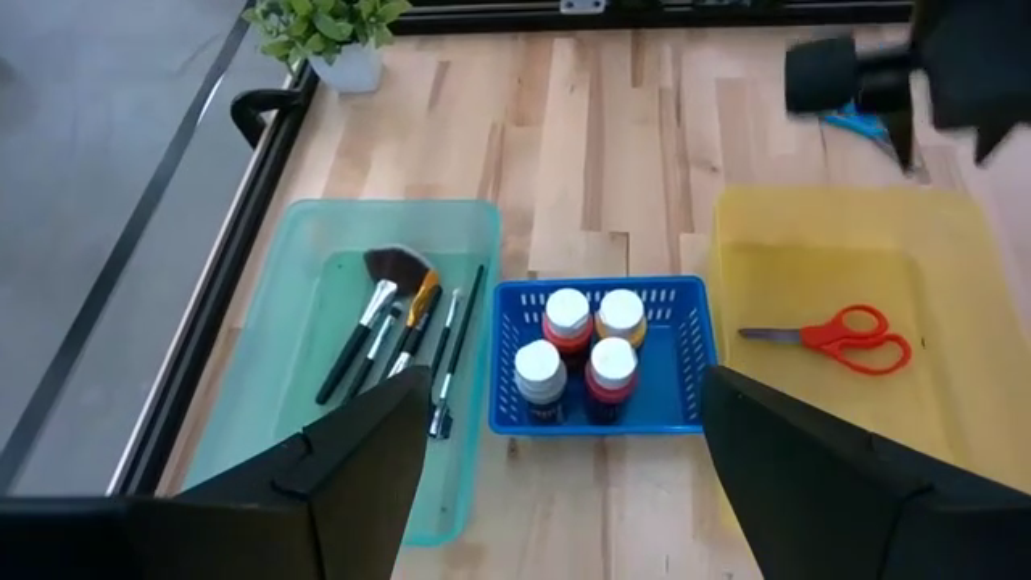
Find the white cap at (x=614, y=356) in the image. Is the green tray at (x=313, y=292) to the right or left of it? Left.
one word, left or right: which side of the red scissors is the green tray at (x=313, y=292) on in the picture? Left.
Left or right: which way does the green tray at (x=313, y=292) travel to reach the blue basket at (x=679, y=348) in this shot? Right.
